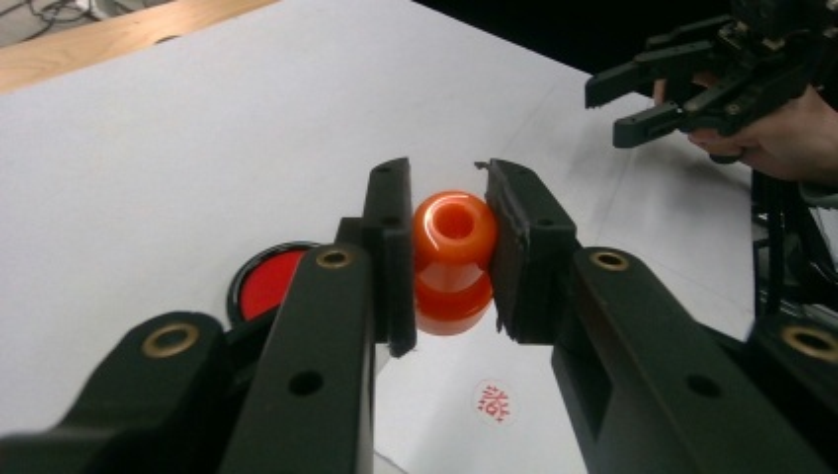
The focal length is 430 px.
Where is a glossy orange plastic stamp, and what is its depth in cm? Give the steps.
Location: (455, 228)
Opposite edges: (454, 192), (454, 332)
Span in pixels = 332 - 192 = 140 px
True span ≈ 3.5 cm
Distance = focal length · true span / span in pixels = 430 · 3.5 / 140 = 10.8 cm
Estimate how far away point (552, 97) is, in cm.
42.3
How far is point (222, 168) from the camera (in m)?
0.276
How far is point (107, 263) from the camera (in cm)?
21.7
